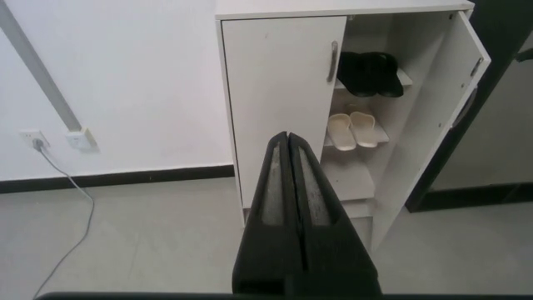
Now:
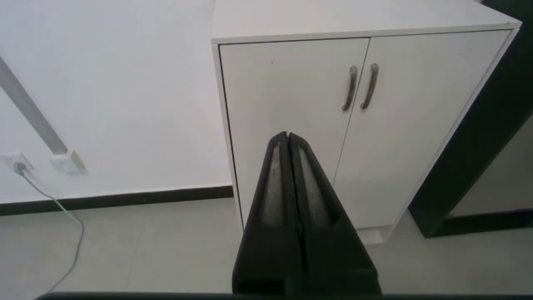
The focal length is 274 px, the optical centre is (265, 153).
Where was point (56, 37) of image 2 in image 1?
[77, 22]
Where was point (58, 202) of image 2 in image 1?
[72, 179]
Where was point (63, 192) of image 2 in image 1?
[77, 170]
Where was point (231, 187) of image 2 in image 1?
[232, 167]
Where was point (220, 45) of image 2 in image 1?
[222, 21]
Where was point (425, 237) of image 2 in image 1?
[410, 211]
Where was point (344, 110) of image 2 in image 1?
[328, 81]
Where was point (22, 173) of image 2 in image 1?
[40, 150]
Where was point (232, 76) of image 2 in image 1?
[233, 48]
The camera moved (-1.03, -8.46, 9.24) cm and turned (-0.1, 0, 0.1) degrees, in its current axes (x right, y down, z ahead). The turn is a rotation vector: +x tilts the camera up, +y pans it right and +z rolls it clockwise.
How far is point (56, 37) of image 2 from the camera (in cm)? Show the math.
Match in image 1: (77, 22)
Lens distortion: small
Corrected for the turn = (77, 22) rotated by (0.1, 0, -0.1) degrees = (77, 22)
Shift in x = 77 - 56 = 21 px
Pixels from centre = 77 - 265 = -188 px
Depth = (focal length * move right - pixels from centre * move ahead) / shift = (274 * (-1.03) - (-188) * 9.24) / 21 = (-282.22 - (-1737.12)) / 21 = 1454.9 / 21 = 69.3 cm
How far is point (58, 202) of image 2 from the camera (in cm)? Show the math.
Match in image 1: (72, 179)
Lens distortion: small
Corrected for the turn = (72, 179) rotated by (0.1, 0, -0.1) degrees = (72, 179)
Shift in y = 179 - 202 = -23 px
Pixels from centre = 179 - 153 = 26 px
Depth = (focal length * move down - pixels from centre * move ahead) / shift = (274 * (-8.46) - 26 * 9.24) / (-23) = (-2318.04 - 240.24) / (-23) = -2558.28 / (-23) = 111.2 cm
